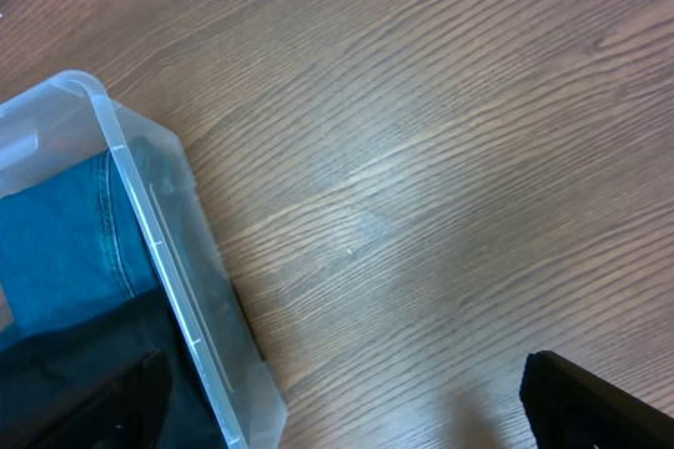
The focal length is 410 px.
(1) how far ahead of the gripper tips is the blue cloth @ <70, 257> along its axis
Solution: Roughly 0.26 m ahead of the tips.
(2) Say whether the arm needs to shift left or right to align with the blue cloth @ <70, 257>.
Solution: Left, that's it.
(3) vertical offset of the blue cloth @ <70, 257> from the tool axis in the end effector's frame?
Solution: It's 0.12 m down.
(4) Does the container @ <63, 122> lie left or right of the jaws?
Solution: Left!
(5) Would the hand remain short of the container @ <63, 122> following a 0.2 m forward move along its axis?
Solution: yep
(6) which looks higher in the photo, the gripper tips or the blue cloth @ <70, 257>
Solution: In the photo, the blue cloth @ <70, 257> appears higher than the gripper tips.
